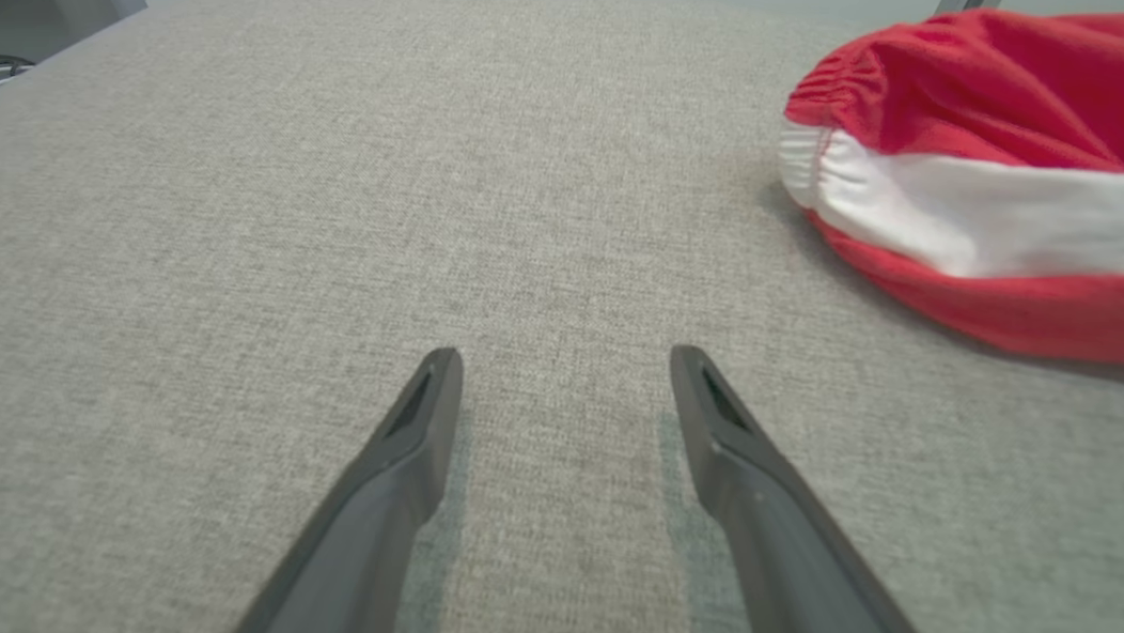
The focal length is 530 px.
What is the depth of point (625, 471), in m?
0.108
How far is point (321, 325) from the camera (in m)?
0.128
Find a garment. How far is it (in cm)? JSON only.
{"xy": [1029, 204], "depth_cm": 11.1}
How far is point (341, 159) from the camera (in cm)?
17.2
